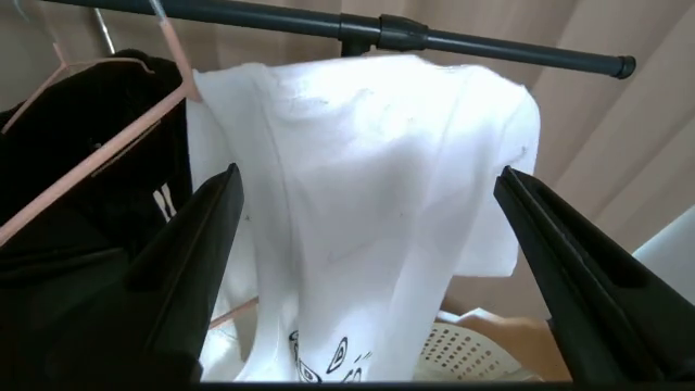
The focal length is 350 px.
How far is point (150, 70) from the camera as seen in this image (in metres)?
0.511

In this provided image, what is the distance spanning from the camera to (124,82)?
0.503 m

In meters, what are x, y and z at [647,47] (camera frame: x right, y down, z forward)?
(0.537, -0.261, 0.611)

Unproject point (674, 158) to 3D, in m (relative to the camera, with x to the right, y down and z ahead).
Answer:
(0.733, -0.082, 0.764)

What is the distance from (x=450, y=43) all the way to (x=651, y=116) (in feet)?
2.041

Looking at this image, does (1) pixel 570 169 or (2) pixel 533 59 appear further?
(1) pixel 570 169

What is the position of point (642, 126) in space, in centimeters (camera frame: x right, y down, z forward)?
(61.5, -14.1, 71.2)

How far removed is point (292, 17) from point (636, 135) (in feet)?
2.535

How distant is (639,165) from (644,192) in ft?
0.350

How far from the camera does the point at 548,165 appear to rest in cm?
78.8

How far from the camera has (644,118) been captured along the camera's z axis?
70.0 cm

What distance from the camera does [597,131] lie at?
721 mm

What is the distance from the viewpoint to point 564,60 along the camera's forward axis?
367 millimetres

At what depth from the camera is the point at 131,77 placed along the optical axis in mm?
507

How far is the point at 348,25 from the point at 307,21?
0.127 ft

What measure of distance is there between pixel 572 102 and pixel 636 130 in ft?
0.579

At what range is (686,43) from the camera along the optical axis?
0.612 meters

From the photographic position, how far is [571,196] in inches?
33.64

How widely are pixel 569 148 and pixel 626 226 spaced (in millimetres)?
383
